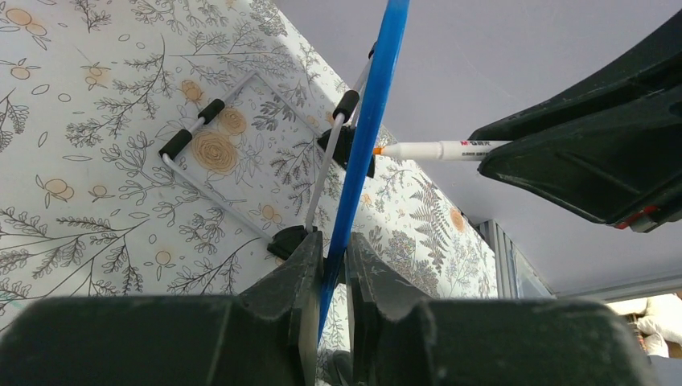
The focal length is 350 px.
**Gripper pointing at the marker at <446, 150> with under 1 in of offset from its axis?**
no

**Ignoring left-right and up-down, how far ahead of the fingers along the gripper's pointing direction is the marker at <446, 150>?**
roughly 0.039 m

